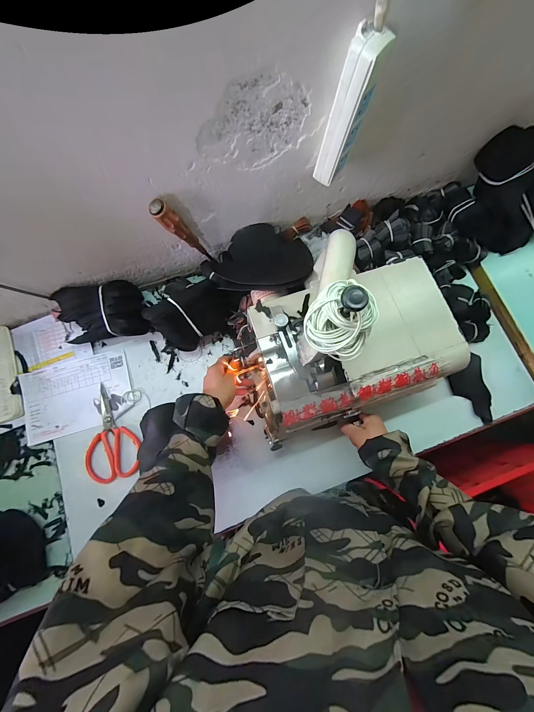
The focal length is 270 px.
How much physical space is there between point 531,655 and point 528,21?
30.73 inches

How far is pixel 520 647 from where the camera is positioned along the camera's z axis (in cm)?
17.7

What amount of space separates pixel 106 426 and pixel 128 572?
0.328 meters

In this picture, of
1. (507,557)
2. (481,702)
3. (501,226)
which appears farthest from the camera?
(501,226)

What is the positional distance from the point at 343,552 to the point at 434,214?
2.272 feet

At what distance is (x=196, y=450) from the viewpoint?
0.388 metres

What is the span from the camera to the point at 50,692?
0.174 meters

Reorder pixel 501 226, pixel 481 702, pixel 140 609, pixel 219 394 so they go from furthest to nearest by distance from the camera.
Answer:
pixel 501 226 > pixel 219 394 > pixel 140 609 > pixel 481 702

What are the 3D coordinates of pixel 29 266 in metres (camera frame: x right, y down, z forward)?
(-0.440, -0.166, 0.503)

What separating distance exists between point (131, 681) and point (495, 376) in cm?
73.8

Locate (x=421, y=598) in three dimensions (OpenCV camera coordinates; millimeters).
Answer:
(127, 199, 222)

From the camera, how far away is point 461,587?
0.224m

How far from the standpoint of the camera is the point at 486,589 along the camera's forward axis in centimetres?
22.6

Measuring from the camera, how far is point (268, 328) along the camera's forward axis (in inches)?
17.84

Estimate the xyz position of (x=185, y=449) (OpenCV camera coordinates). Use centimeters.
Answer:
(-11.5, 13.1, 38.2)

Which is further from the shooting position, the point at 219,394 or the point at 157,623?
the point at 219,394

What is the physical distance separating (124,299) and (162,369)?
0.521 feet

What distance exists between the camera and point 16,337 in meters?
0.573

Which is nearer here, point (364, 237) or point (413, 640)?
point (413, 640)

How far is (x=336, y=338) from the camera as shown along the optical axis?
256 millimetres

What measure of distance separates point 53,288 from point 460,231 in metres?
0.889

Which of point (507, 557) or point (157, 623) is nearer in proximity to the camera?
point (157, 623)

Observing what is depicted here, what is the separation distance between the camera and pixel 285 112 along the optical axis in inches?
14.59
